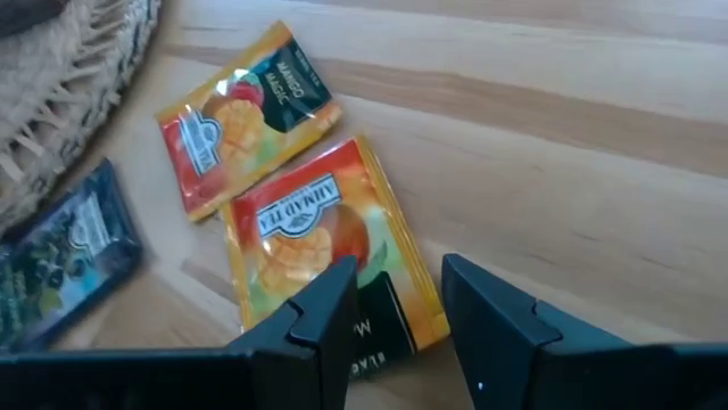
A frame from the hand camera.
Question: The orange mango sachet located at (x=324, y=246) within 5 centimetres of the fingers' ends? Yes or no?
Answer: yes

